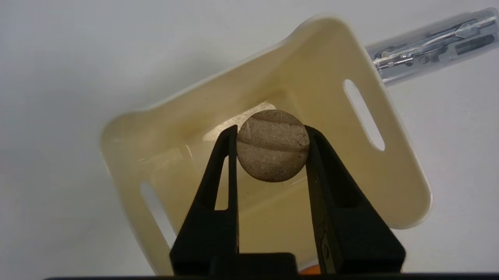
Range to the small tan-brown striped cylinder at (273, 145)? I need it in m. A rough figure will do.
0.11 m.
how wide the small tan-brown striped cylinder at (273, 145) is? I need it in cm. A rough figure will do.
3 cm.
